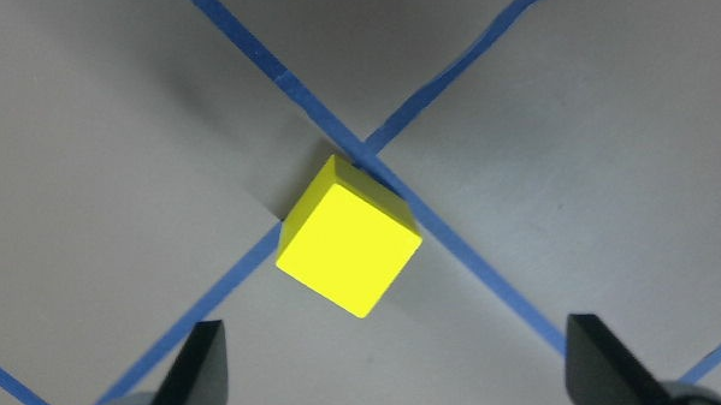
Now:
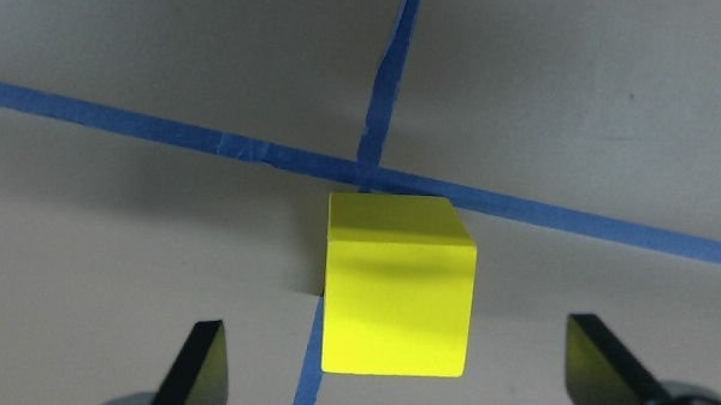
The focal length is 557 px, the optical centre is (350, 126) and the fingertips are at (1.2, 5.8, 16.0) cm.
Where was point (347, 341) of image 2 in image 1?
[304, 254]
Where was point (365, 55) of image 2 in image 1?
[413, 77]
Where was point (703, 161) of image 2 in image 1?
[579, 274]
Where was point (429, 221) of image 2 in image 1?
[395, 209]
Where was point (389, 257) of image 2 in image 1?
[364, 215]
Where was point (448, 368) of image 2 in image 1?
[356, 309]
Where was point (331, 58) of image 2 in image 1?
[390, 66]
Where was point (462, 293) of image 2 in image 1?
[394, 266]
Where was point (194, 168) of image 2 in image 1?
[252, 82]
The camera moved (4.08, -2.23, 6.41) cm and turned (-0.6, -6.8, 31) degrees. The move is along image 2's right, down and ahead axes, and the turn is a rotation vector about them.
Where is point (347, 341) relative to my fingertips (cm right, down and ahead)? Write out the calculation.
In image 1: (304, 254)
Lens distortion: small
With the camera's turn undone = (304, 254) rotated by (0.6, 6.8, -31) degrees = (438, 237)
Parallax in y = 237 - 341 = -104 px
Pixels from centre = 237 - 126 = 111 px
Depth = (focal length × move down - pixels from centre × move ahead) / parallax = (557 × (-2.23) - 111 × 6.41) / (-104) = (-1242.11 - 711.51) / (-104) = -1953.62 / (-104) = 18.8 cm
Right of the camera = (x - centre x) × depth / focal length = (347 - 350) × 18.8 / 557 = -0.1 cm
Down from the camera = (y - centre y) × depth / focal length = (341 - 126) × 18.8 / 557 = 7.3 cm
From the fingertips = (right, down, depth) - fingertips = (-0.1, 7.3, 18.8) - (1.2, 5.8, 16.0) = (-1.3, 1.5, 2.8) cm
If I closed now, would that point be between the fingertips? no
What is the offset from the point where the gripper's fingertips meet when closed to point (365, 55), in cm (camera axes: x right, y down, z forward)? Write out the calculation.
In image 1: (413, 77)
Lens distortion: small
With the camera's turn undone = (413, 77) rotated by (0.6, 6.8, -31) degrees = (441, 27)
Parallax in x = 441 - 365 = 76 px
Pixels from centre = 441 - 350 = 91 px
Depth = (focal length × move right - pixels from centre × move ahead) / parallax = (557 × 4.08 - 91 × 6.41) / 76 = (2272.56 - 583.31) / 76 = 1689.25 / 76 = 22.2 cm
Right of the camera = (x - centre x) × depth / focal length = (365 - 350) × 22.2 / 557 = 0.6 cm
Down from the camera = (y - centre y) × depth / focal length = (55 - 126) × 22.2 / 557 = -2.8 cm
From the fingertips = (right, down, depth) - fingertips = (0.6, -2.8, 22.2) - (1.2, 5.8, 16.0) = (-0.6, -8.6, 6.2) cm
If I closed now, would that point be between the fingertips? no
